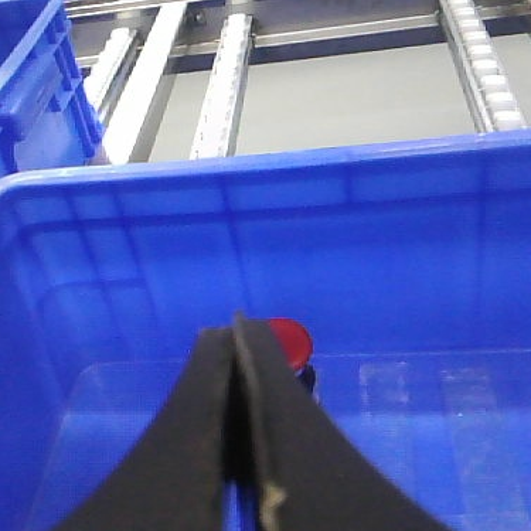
How far to go forward till I'm level with the blue box at pixel (482,286)? Report lengths in metres. Reply in plain English.
0.271 m along the approach axis.
Say whether the arm needs to shift left or right to align with the blue box at pixel (482,286). Reply in plain English.
Confirmed: right.
L/R offset to the red button at pixel (292,336) from the tips? Report lengths in metres. Reply in plain English.
My estimate is 0.035 m right.
With 0.1 m more along my pointing direction, would I still be short of the red button at pixel (292,336)?
Yes
